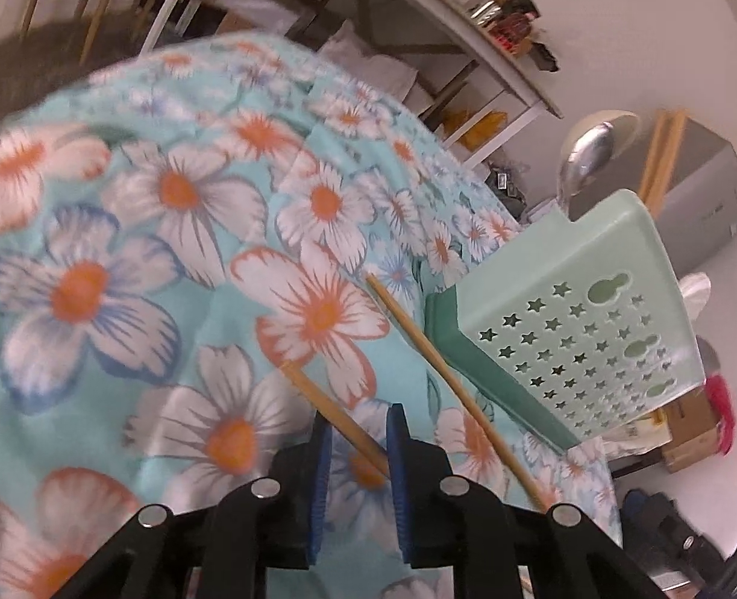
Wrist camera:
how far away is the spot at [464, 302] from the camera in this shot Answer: 208 millimeters
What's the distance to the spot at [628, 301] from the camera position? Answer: 163 millimeters
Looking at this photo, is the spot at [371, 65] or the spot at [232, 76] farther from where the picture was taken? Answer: The spot at [371, 65]
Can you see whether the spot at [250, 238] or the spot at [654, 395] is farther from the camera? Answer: The spot at [654, 395]
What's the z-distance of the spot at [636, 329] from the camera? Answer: 174 millimeters
